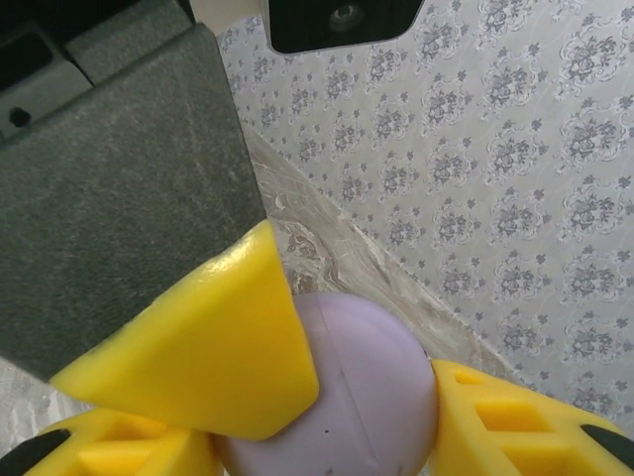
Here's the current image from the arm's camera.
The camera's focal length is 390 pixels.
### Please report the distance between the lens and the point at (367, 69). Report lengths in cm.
60.2 cm.

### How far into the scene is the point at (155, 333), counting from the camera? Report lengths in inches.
2.1 in.

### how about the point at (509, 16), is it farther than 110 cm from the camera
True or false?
False.

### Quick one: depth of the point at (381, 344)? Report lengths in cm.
7.4 cm.

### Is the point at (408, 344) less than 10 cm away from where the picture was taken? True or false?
True.

